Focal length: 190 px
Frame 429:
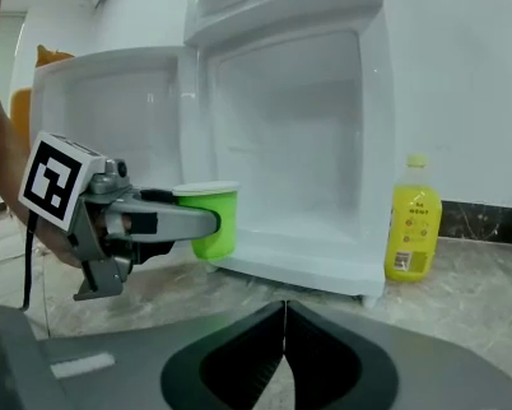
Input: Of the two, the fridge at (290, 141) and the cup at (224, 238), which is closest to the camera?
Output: cup
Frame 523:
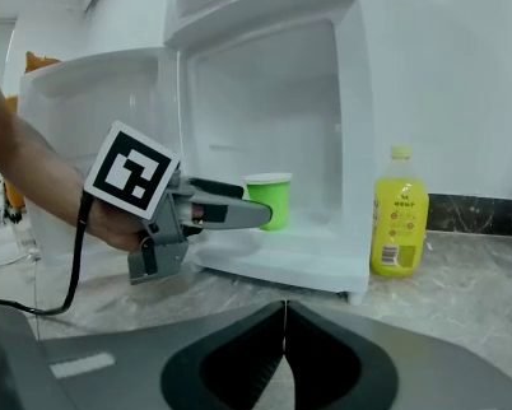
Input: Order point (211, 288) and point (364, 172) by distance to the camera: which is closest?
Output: point (364, 172)
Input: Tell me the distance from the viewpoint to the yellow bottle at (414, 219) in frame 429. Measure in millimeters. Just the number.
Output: 220
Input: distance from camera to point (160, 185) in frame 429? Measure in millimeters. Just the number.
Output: 333
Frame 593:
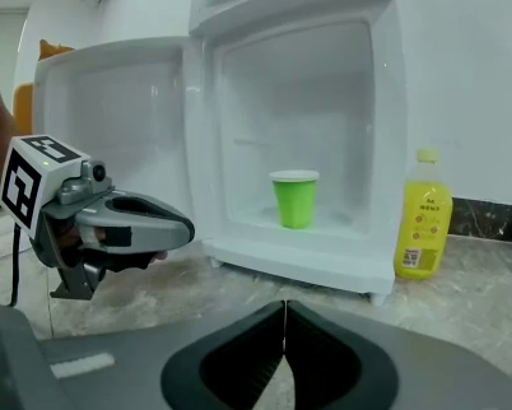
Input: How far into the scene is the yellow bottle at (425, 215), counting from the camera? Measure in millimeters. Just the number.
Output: 208
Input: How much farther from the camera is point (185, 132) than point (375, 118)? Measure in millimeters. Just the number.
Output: 108
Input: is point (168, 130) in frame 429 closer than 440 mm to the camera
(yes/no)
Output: yes
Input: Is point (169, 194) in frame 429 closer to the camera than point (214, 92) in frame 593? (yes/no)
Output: yes
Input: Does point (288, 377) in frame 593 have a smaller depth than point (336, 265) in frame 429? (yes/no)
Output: yes
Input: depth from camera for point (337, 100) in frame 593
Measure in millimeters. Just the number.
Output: 337
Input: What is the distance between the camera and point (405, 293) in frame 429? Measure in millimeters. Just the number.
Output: 223
